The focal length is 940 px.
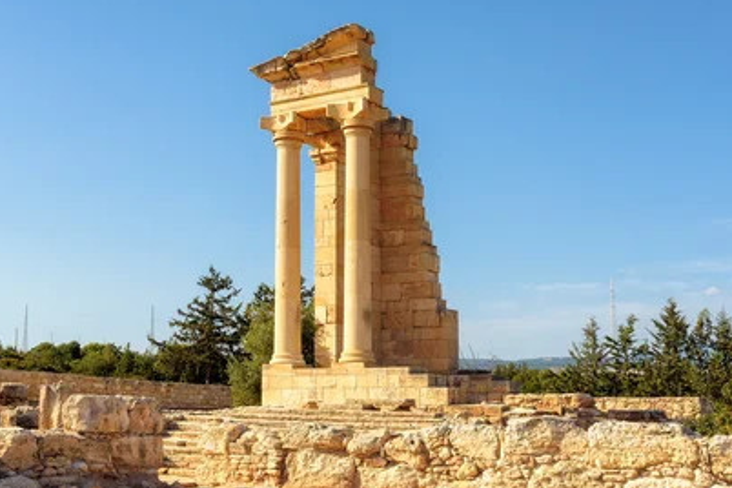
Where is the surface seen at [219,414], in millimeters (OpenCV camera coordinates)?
(-2733, 3176, 17366)

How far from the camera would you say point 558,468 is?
8.69 metres

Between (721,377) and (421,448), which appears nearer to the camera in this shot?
(421,448)

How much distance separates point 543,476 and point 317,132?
46.5 ft

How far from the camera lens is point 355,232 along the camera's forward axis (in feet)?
65.8

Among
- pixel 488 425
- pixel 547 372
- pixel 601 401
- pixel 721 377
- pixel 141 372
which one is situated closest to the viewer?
pixel 488 425

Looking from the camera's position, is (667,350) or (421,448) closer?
(421,448)

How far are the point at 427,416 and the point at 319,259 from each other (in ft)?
23.9

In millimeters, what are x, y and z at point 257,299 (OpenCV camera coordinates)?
(-3930, 2012, 33951)

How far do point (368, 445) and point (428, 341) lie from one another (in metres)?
11.2

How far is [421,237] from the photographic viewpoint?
2109 cm

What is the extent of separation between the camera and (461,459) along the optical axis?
362 inches

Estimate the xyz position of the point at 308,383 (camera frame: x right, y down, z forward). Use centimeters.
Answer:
(-122, 295, 1987)

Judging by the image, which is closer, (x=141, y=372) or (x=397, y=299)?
(x=397, y=299)

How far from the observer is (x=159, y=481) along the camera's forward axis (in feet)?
32.8

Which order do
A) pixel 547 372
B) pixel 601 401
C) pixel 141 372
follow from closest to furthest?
pixel 601 401, pixel 547 372, pixel 141 372

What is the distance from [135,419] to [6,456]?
1.69m

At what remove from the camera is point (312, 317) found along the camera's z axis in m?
26.2

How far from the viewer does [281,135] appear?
21.1 meters

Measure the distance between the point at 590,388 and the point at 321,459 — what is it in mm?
16003

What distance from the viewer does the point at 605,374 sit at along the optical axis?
24.9m

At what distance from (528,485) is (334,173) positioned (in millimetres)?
13689

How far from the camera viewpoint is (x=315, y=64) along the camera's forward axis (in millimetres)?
20752
